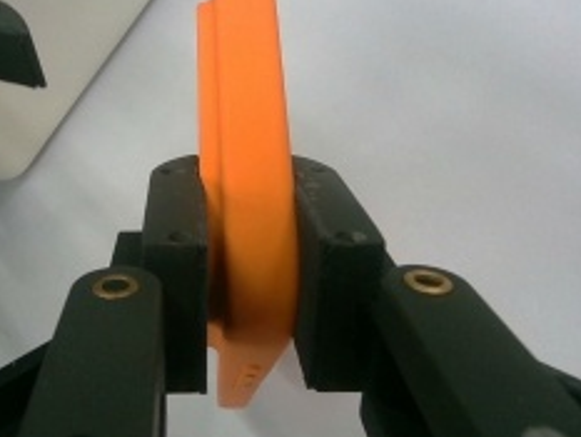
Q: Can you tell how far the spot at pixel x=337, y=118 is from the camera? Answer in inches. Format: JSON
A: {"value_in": 10.3}
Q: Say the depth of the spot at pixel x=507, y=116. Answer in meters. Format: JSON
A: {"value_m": 0.239}
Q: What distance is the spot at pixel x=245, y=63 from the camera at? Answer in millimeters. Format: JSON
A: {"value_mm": 87}
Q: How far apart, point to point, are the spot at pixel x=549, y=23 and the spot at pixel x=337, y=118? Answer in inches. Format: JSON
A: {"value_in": 3.7}
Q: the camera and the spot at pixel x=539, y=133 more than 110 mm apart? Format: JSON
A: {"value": true}
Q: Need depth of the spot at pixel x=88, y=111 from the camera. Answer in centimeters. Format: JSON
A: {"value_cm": 31.4}
